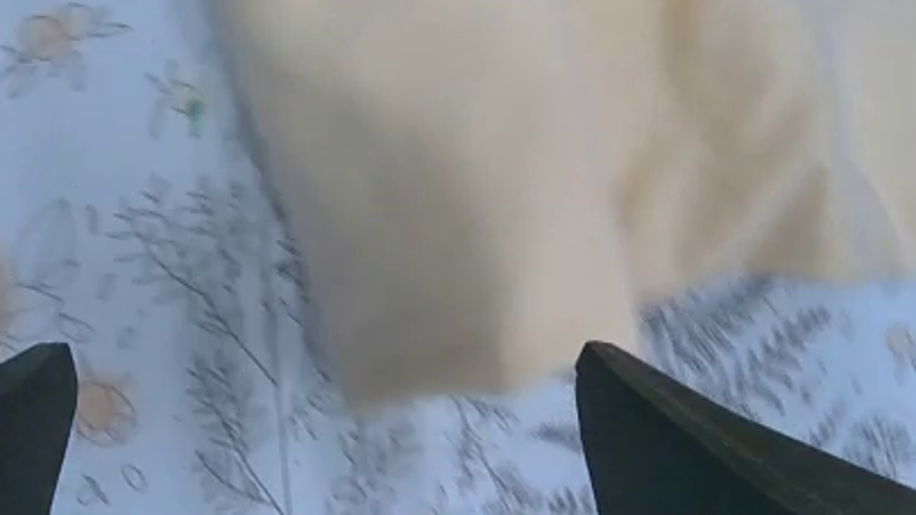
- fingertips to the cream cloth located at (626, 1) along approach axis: 5.5 in
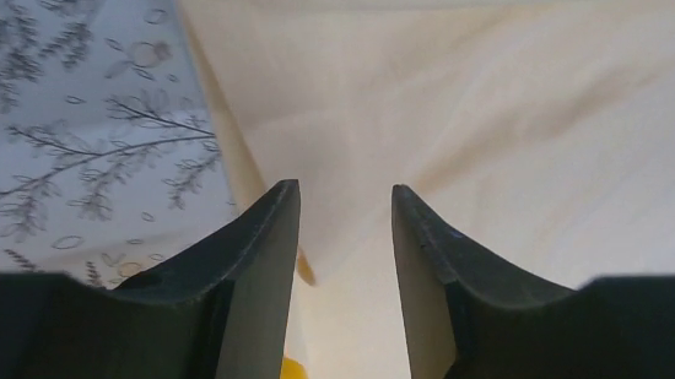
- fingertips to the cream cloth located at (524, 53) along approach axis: 3.0 in
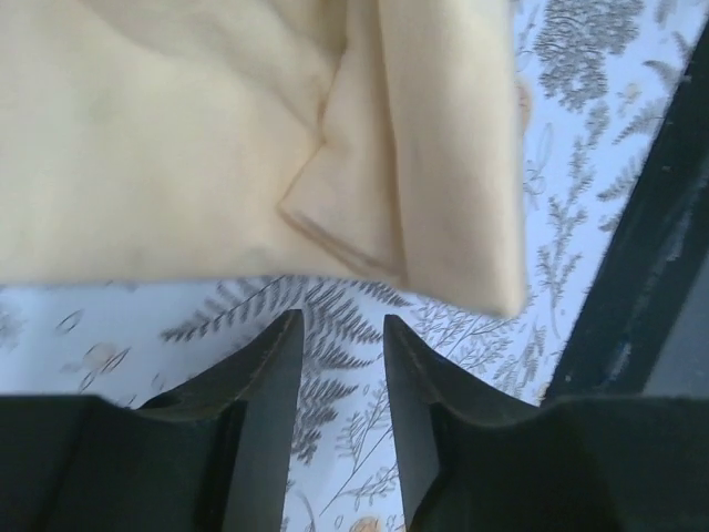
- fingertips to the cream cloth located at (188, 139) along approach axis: 1.3 in
